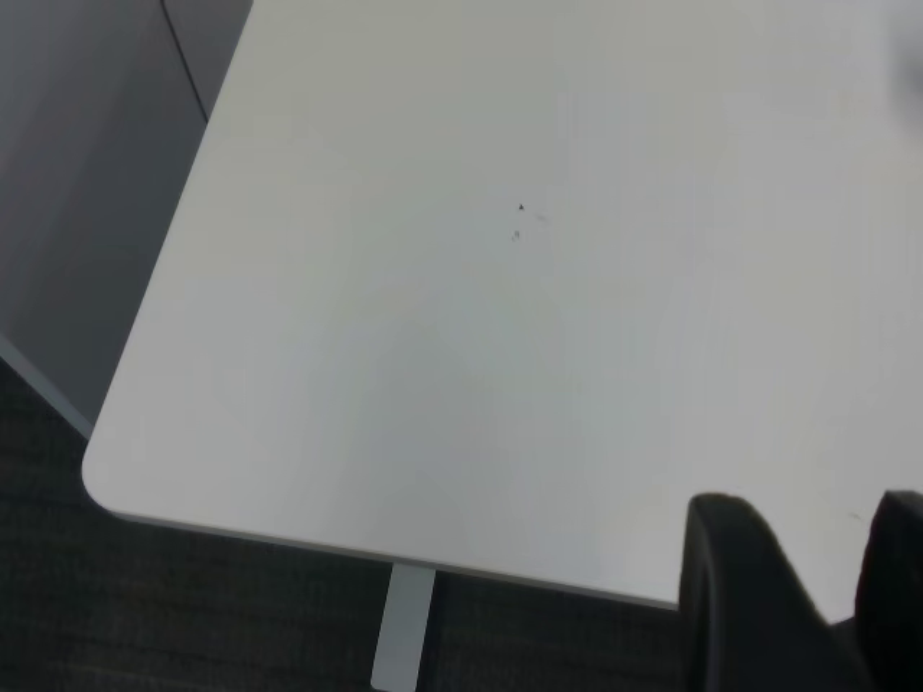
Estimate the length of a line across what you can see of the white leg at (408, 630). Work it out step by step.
Real span ≈ 5.5 cm
Edge pixels: (381, 626), (424, 633)
Span in the image = √((424 - 381)² + (633 - 626)²) = 44 px
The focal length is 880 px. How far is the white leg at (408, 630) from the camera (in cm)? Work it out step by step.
Distance from the camera = focal length · real span / span in the image = 880 · 5.5 / 44 = 110.0 cm
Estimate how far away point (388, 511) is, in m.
0.486
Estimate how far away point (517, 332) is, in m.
0.535
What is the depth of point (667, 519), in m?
0.480
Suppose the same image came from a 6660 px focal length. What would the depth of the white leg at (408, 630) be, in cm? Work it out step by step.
Distance from the camera = focal length · real span / span in the image = 6660 · 5.5 / 44 = 832.5 cm
